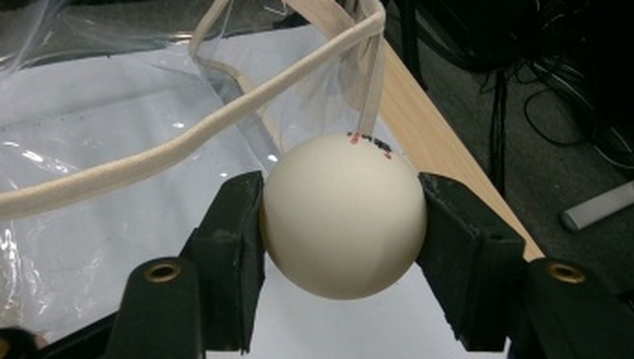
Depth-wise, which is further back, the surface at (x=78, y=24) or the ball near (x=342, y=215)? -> surface at (x=78, y=24)
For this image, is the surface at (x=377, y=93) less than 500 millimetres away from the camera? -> Yes
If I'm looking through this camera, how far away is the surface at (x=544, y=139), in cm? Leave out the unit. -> 146.3
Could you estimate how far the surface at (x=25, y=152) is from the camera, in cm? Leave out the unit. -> 33.1
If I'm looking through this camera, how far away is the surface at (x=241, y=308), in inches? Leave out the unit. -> 2.9
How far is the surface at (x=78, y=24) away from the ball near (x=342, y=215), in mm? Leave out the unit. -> 365
